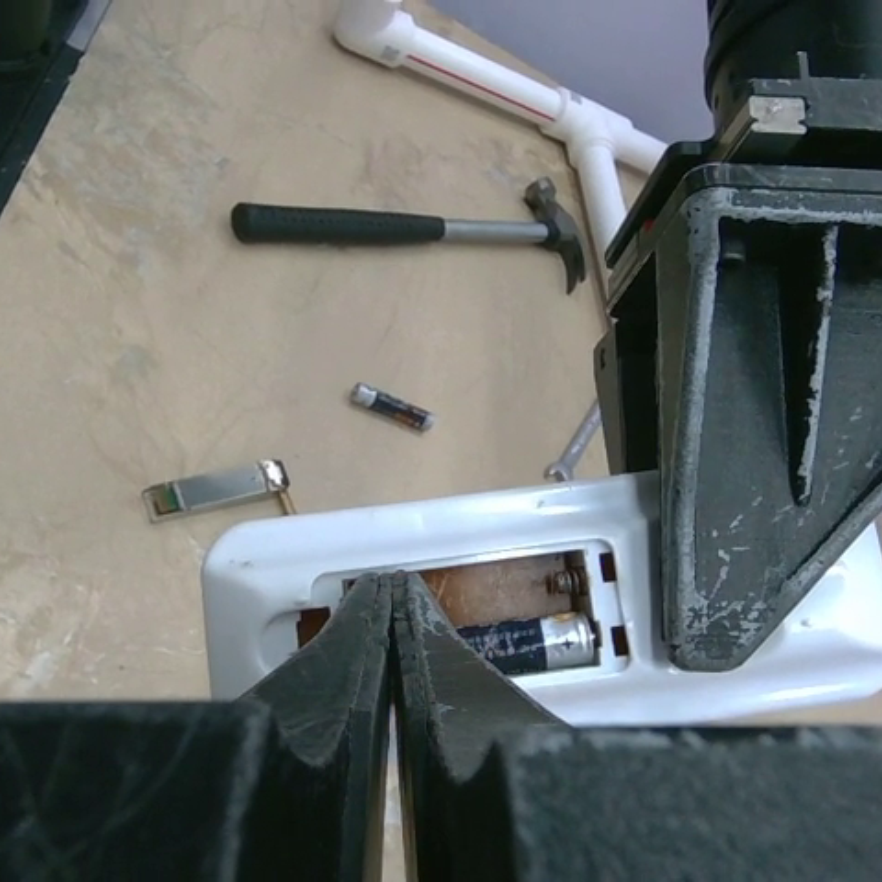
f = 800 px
Looking at this frame, should the TCP go left to align with the dark battery at (528, 644)? Answer yes or no.
=> No.
Operator question: is the small spanner on the right of the gripper? Answer yes or no.
=> Yes.
Relative to the hand, does the hammer fall on the left or right? Tell me briefly.
=> Left, as far as I can tell.
how much further does the gripper need to advance to be level with the hammer
Measure in centimeters. Round it. Tell me briefly.
=> Roughly 27 centimetres ahead of the tips.
Find the depth of the small spanner. Measure in centimeters. Round it. Tell me briefly.
=> 44 centimetres from the camera.
